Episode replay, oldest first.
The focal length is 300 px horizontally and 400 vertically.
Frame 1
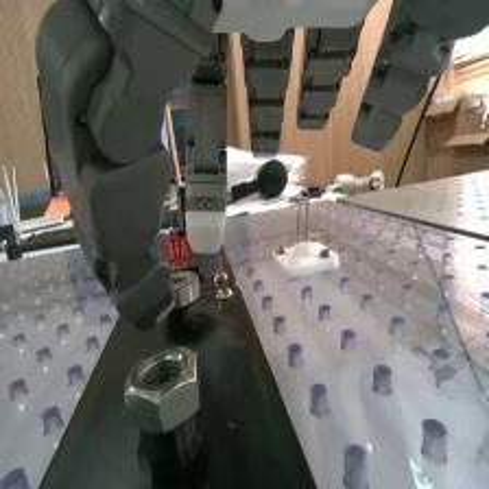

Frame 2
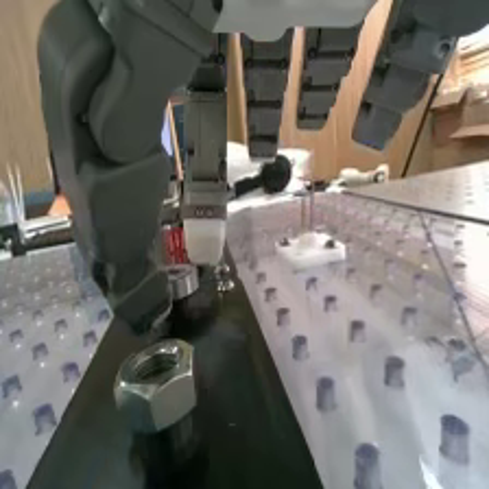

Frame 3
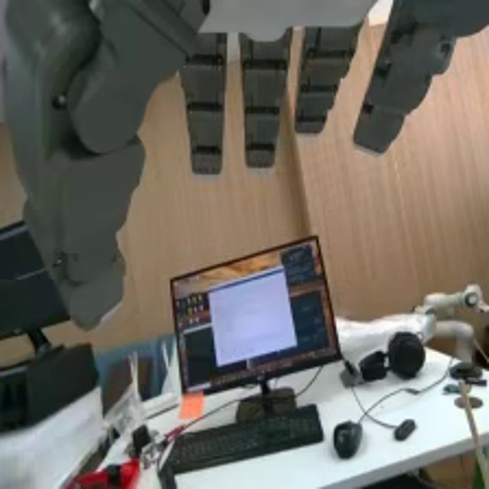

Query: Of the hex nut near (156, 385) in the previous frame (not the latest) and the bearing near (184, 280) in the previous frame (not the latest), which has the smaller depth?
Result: hex nut
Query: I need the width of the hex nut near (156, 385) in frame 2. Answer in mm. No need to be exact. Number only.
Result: 19
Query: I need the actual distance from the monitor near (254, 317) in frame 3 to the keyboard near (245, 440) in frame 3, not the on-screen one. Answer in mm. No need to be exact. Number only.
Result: 290
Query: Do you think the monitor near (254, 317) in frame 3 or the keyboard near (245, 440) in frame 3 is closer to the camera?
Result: keyboard
